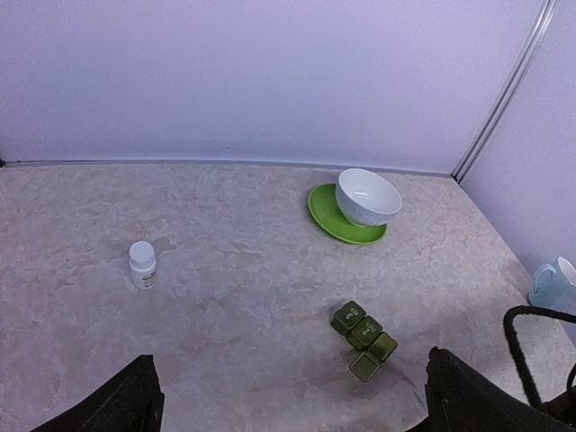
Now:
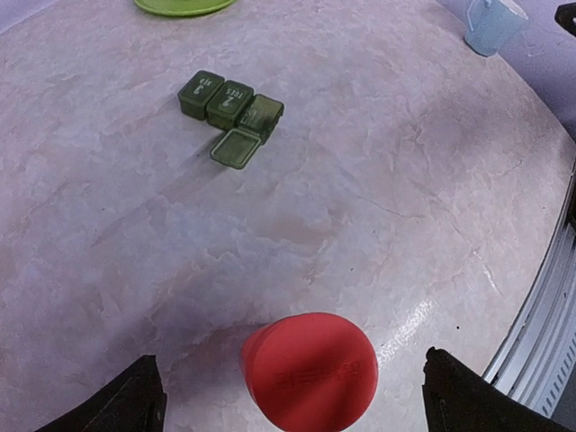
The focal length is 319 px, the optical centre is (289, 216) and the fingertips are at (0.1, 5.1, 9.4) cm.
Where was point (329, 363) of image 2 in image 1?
out of view
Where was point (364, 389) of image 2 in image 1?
out of view
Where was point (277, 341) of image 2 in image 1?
out of view
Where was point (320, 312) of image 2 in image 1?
out of view
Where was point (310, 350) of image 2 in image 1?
out of view
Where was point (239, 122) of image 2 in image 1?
[368, 349]
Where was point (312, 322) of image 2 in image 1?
out of view
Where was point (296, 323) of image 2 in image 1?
out of view
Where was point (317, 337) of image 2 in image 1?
out of view
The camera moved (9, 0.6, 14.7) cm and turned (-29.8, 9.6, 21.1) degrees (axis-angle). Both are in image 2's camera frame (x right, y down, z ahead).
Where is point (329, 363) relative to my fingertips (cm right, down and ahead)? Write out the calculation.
In image 1: out of view, so can't triangulate
Depth ≈ 11.2 cm
Right of the camera ≈ 1.6 cm
Down from the camera ≈ 5.6 cm
From the fingertips = (right, down, depth) - fingertips = (1.6, 5.6, 11.2) - (0.1, 5.1, 9.4) = (1.5, 0.5, 1.8) cm
Is that point where the fingertips would close? maybe
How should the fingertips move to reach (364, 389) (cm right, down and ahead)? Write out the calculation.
In image 1: out of view, so can't triangulate
Depth ≈ 11.0 cm
Right of the camera ≈ 2.9 cm
Down from the camera ≈ 6.8 cm
From the fingertips = (right, down, depth) - fingertips = (2.9, 6.8, 11.0) - (0.1, 5.1, 9.4) = (2.8, 1.7, 1.6) cm
Is that point where the fingertips would close? no
